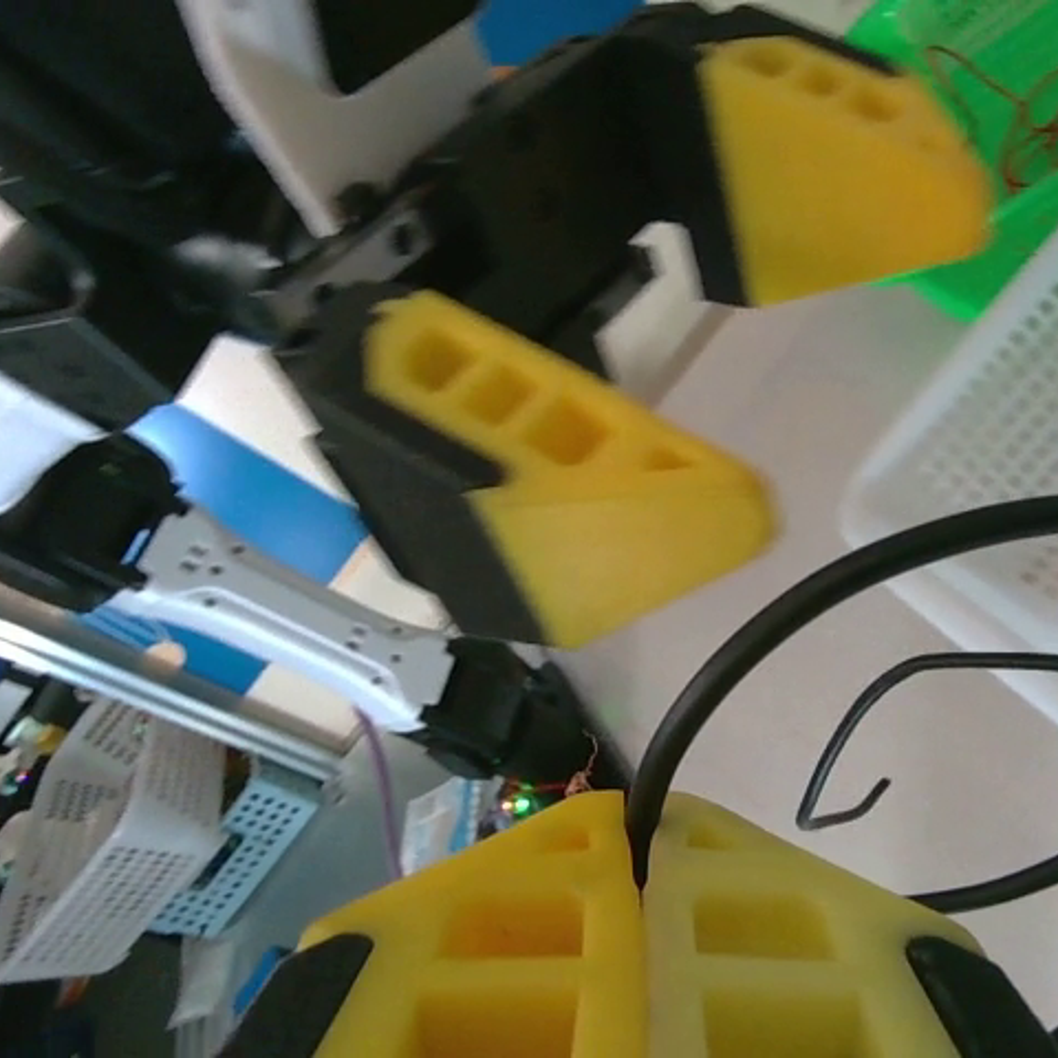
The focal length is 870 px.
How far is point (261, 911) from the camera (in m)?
0.88
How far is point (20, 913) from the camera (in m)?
0.87
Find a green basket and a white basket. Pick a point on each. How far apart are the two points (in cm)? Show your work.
Green basket: pixel (1017, 42), depth ≈ 72.1 cm
White basket: pixel (126, 814), depth ≈ 75.4 cm
Offset in the image plane ≈ 101.2 cm
Depth offset = 75.4 − 72.1 = 3.3 cm
Distance = √(offset in the image plane² + depth offset²) = √(101.2² + 3.3²) = 101.3 cm
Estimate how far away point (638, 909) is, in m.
0.07
